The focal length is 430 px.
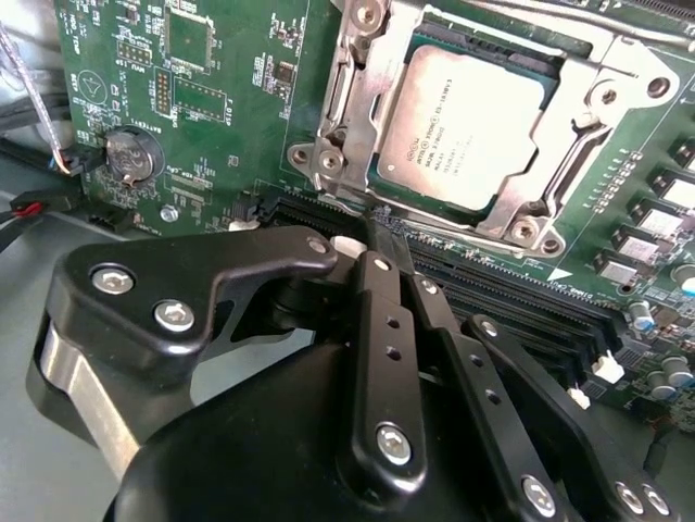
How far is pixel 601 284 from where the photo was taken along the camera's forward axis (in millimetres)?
154

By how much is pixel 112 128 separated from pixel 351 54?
105 mm

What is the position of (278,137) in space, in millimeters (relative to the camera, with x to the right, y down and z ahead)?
(-24, -43, 153)

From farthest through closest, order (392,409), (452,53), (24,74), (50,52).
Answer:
(50,52) → (24,74) → (452,53) → (392,409)

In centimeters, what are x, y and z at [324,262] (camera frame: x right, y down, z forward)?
(-0.6, 0.1, 10.9)

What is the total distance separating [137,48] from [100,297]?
117 mm

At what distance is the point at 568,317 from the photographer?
16.3 centimetres

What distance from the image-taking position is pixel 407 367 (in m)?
0.08

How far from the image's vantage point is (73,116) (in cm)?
17.2

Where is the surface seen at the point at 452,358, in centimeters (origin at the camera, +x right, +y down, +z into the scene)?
(2.3, 2.2, 9.3)

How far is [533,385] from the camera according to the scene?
4.03 inches

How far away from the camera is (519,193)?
0.14 metres

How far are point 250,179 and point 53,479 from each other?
11.3 centimetres

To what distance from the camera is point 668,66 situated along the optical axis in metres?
0.11

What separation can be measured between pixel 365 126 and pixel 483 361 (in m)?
0.08

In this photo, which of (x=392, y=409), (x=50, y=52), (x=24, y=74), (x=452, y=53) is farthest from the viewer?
(x=50, y=52)

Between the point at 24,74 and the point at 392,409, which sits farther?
the point at 24,74

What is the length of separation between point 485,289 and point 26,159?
0.22 m

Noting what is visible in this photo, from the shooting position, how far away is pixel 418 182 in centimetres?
14.0

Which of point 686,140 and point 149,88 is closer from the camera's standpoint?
point 686,140

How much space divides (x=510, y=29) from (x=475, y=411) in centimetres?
10.0

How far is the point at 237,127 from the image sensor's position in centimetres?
15.5

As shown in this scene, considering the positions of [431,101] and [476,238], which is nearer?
[431,101]
